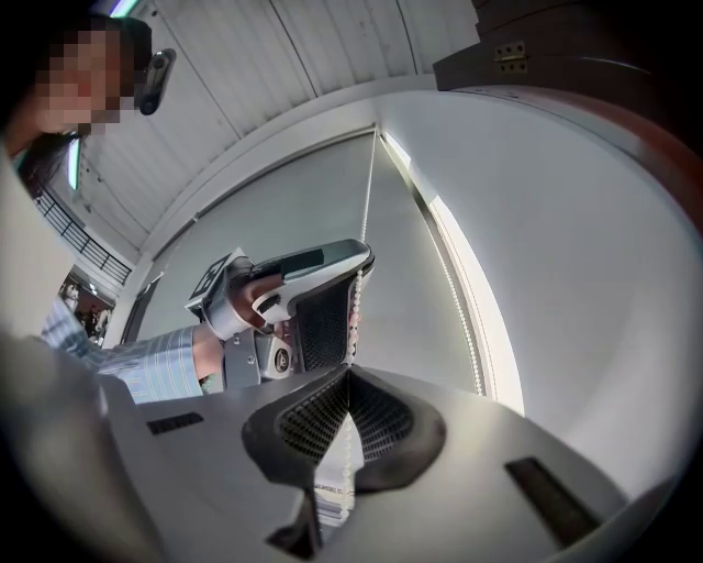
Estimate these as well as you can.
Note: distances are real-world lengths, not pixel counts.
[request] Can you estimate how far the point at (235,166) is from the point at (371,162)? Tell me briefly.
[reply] approx 45.6in
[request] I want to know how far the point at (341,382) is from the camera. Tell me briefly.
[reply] 3.6in from the camera.
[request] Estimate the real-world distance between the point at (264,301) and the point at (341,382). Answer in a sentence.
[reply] My estimate is 3.6in.
